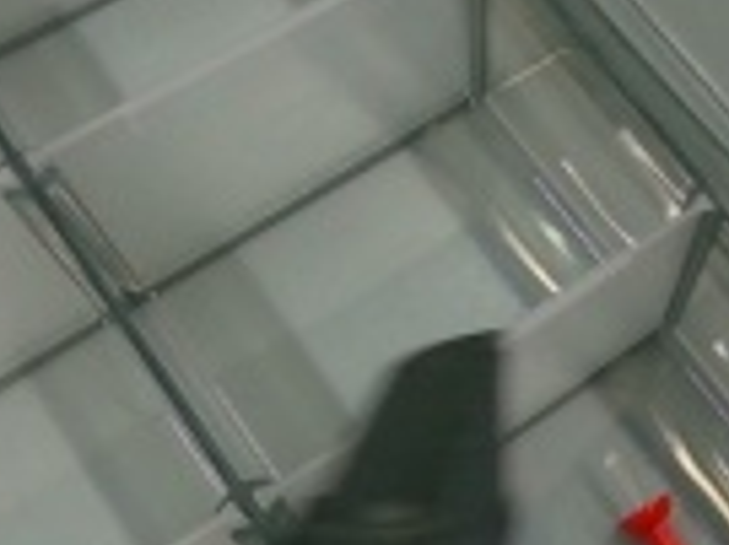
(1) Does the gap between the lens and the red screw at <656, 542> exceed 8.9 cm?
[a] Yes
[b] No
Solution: [a]
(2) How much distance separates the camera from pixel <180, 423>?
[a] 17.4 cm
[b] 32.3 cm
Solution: [a]
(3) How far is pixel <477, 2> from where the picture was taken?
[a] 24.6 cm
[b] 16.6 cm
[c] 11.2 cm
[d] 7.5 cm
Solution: [b]
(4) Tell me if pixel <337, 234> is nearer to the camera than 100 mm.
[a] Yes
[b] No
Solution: [b]
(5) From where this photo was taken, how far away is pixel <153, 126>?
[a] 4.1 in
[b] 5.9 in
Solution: [b]
